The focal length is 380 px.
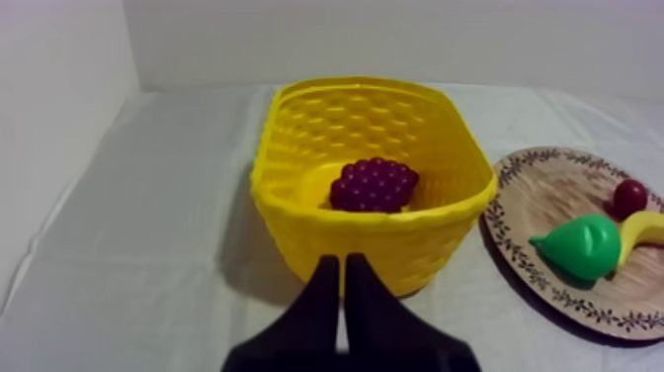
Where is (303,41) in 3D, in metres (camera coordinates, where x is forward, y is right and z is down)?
(0.637, -0.049, -0.260)

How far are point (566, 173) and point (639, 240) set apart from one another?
0.504 feet

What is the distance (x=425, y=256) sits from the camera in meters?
0.28

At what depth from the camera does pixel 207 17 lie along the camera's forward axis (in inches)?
23.53

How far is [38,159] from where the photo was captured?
0.37 metres

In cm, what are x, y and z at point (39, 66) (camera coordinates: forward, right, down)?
(35.3, -36.3, -15.1)

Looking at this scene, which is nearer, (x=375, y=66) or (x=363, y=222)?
(x=363, y=222)

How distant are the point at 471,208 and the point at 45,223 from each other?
477mm

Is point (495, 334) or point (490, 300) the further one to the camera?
point (490, 300)

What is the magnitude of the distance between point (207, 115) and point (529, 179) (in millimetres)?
492

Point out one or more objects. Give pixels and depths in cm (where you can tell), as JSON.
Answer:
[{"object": "small red fruit", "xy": [629, 196], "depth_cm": 37.7}, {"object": "yellow basket", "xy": [295, 203]}, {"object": "round wooden board", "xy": [553, 188], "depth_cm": 44.8}, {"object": "green pear", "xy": [583, 247], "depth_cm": 30.4}]

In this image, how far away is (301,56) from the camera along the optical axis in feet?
2.15

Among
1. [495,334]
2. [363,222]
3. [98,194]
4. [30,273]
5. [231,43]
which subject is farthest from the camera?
[231,43]

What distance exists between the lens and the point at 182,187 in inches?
17.53

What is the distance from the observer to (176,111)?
604 mm

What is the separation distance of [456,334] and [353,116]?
0.896 ft

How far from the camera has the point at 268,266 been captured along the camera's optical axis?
0.35m

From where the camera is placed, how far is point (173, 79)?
662 mm
